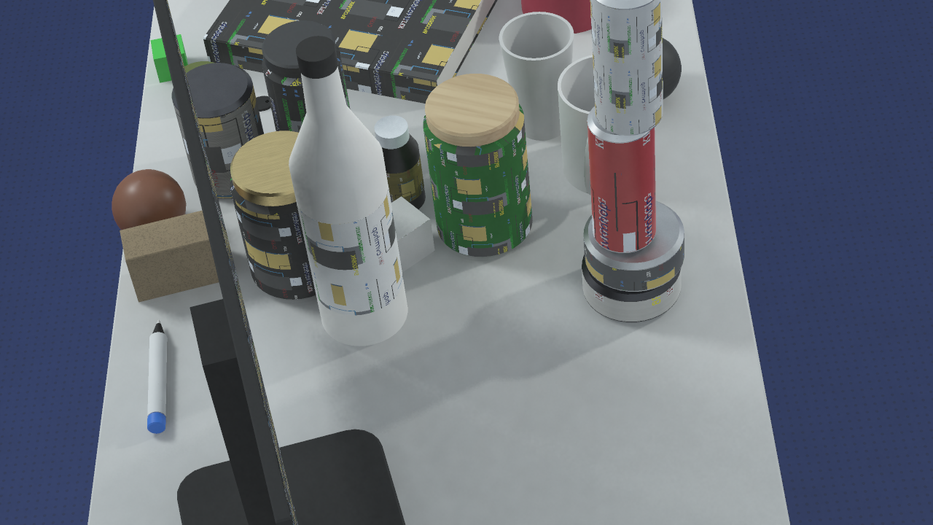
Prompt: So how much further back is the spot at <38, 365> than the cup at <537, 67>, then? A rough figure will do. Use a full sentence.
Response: The spot at <38, 365> sits deeper in the scene than the cup at <537, 67>, by 104 cm.

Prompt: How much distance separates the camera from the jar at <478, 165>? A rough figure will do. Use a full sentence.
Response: The jar at <478, 165> appears at a camera distance of 157 cm.

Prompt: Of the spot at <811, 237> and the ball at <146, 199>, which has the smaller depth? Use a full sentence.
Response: From the camera's viewpoint, the closer of the spot at <811, 237> and the ball at <146, 199> is the ball at <146, 199>.

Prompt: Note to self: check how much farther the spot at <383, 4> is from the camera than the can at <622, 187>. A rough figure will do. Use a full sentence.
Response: Relative to the camera, the spot at <383, 4> is deeper than the can at <622, 187> by 37 cm.

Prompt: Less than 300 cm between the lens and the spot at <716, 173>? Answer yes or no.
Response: Yes.

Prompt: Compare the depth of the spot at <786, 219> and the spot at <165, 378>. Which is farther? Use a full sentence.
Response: In terms of distance to the camera, between the spot at <786, 219> and the spot at <165, 378> the larger belongs to the spot at <786, 219>.

